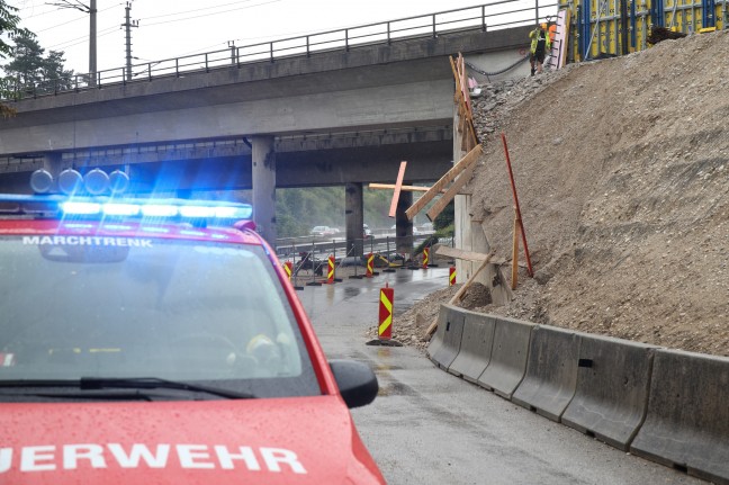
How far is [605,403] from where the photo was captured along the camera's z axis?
10.1 m

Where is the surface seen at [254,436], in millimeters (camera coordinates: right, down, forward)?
(-357, 629, 3480)

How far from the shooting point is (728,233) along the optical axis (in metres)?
13.6

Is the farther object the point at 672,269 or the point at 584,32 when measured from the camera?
the point at 584,32

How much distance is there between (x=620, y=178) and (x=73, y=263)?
15840 mm

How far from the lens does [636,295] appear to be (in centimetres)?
1399

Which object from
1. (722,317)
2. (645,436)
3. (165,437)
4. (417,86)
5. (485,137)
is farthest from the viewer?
(417,86)

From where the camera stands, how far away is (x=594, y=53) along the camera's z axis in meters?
32.4

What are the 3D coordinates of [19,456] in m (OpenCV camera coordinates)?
(-1.02, 0.63, 3.18)

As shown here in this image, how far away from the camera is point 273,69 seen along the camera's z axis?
42562mm

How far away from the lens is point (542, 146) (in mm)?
24656

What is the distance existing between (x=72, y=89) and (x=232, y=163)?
1111 centimetres

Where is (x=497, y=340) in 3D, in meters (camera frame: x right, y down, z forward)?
(1.76, 1.30, 14.17)

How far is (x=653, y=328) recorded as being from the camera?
1255cm

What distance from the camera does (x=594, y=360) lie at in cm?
1054

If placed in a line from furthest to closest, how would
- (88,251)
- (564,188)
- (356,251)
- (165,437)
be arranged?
1. (356,251)
2. (564,188)
3. (88,251)
4. (165,437)

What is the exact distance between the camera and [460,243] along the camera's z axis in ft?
91.0

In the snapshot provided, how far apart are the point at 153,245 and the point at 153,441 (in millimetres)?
1283

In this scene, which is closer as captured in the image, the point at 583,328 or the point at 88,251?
the point at 88,251

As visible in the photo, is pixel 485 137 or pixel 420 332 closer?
pixel 420 332

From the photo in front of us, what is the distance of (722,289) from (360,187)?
53.5 metres

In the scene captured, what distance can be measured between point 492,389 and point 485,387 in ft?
0.94

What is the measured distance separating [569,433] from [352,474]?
7367 millimetres
